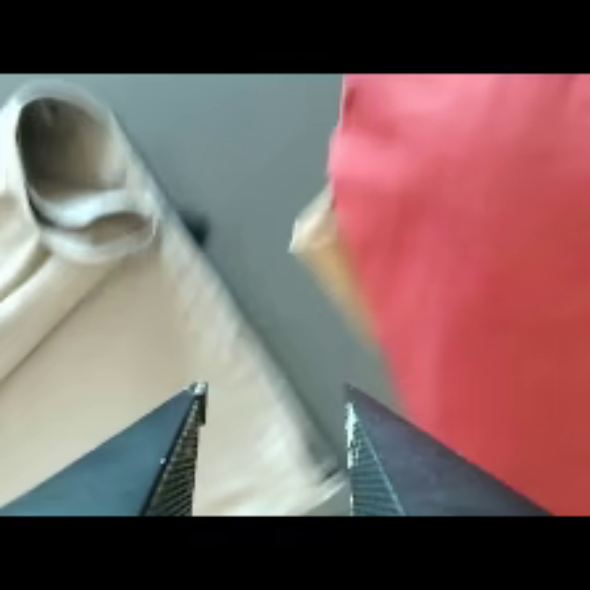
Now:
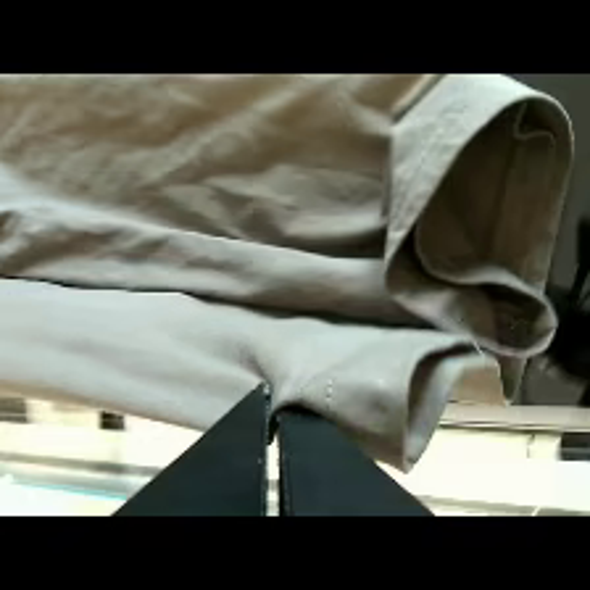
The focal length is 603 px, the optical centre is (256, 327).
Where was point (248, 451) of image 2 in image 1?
on the gripper
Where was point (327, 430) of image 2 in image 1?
on the gripper
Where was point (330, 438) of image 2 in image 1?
on the gripper
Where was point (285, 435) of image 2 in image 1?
on the gripper
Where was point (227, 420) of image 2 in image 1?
on the gripper
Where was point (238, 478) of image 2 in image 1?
on the gripper
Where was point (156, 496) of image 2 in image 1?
on the gripper
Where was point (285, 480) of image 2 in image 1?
on the gripper
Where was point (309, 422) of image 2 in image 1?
on the gripper
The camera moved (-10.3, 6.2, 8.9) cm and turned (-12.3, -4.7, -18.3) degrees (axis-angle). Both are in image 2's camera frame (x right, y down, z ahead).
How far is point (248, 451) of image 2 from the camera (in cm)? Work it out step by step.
Same point in image 1: it moves with the camera, so can't triangulate
Depth by eye: about 12.5 cm
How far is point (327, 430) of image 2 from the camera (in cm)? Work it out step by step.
Same point in image 1: it moves with the camera, so can't triangulate
Depth by eye: about 13.5 cm
